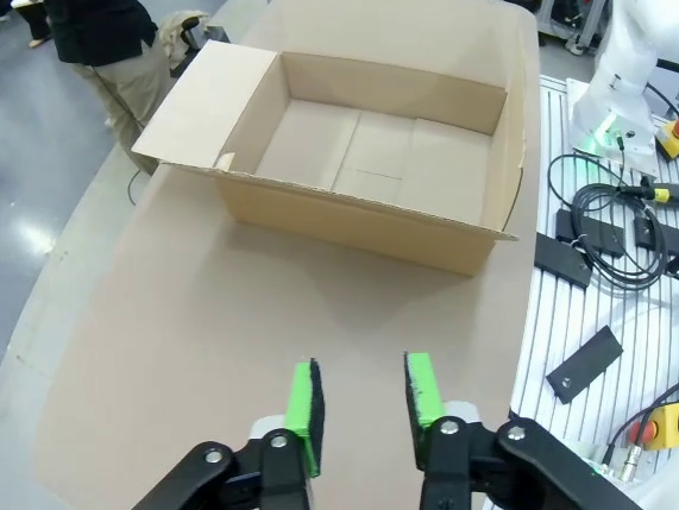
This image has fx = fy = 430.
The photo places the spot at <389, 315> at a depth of 21.1 inches.
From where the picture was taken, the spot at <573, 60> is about 78.1 inches away.
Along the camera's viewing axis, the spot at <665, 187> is 31.9 inches out.
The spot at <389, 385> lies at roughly 19.6 inches from the camera.
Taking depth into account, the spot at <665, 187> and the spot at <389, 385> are 33.1 inches apart.
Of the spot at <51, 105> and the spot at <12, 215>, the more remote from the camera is the spot at <51, 105>.
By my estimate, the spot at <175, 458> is 17.2 inches from the camera.
